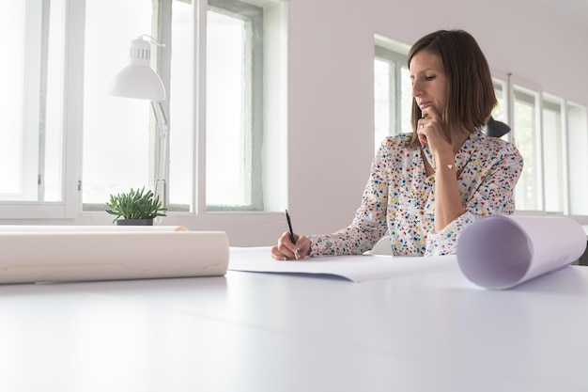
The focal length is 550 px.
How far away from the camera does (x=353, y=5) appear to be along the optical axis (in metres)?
3.49

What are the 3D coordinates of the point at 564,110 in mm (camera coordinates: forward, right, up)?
(6023, 2957, 933)

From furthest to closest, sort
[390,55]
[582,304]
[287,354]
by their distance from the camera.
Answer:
[390,55]
[582,304]
[287,354]

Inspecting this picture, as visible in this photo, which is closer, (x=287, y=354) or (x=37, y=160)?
(x=287, y=354)

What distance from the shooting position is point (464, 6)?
14.9 ft

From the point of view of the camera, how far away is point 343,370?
264mm

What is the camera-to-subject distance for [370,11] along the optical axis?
3.63m

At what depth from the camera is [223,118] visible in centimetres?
295

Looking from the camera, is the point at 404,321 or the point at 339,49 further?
the point at 339,49

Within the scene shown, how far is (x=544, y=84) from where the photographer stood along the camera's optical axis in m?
5.62

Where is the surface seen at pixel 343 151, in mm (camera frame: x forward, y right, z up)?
(3445, 308, 276)

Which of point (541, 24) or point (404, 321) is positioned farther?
point (541, 24)

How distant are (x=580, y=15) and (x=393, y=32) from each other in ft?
10.6

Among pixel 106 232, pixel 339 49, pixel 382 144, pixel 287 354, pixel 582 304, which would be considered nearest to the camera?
pixel 287 354

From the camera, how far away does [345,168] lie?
345 cm

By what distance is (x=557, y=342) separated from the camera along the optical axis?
33 centimetres

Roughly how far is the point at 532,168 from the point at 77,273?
5.60 m

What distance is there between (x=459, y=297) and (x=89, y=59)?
2229 millimetres

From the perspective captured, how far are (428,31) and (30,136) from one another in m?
3.03

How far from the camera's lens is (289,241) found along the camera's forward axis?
3.79ft

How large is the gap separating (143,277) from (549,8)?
600 centimetres

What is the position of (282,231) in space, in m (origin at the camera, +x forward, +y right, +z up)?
(3.13, -0.07, -0.20)

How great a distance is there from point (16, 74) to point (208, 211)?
108 cm
